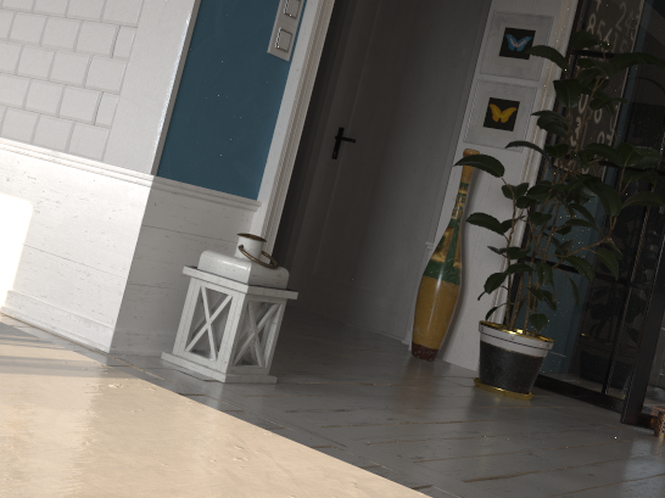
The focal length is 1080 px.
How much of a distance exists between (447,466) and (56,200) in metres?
1.67

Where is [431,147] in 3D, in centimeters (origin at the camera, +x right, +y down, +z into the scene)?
(60, -61, 645)

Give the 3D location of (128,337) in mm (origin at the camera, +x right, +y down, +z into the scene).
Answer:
(-675, 291, 3608)

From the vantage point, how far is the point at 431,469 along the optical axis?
3.00 meters

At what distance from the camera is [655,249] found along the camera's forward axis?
5415 mm

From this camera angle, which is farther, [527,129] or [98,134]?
[527,129]

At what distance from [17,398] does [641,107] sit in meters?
5.46

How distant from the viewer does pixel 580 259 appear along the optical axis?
16.3 ft

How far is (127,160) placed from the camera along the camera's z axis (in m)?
3.59

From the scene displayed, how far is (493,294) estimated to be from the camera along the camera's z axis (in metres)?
5.72

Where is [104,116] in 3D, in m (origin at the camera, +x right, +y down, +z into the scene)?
(-0.79, -0.46, 3.68)

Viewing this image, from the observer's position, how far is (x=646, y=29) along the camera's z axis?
18.2ft

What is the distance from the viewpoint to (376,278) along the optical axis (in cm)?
657

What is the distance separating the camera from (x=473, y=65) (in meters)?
6.26

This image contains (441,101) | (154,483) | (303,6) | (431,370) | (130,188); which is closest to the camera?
(154,483)

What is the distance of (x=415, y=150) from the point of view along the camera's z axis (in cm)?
651

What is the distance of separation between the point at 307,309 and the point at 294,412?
3440mm

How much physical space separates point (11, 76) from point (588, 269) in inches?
105

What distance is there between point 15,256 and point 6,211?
7.1 inches

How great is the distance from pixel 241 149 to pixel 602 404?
8.47ft

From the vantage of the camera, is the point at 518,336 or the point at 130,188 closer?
the point at 130,188

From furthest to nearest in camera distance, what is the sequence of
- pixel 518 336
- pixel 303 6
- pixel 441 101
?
pixel 441 101 > pixel 518 336 > pixel 303 6

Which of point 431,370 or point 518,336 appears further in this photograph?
point 431,370
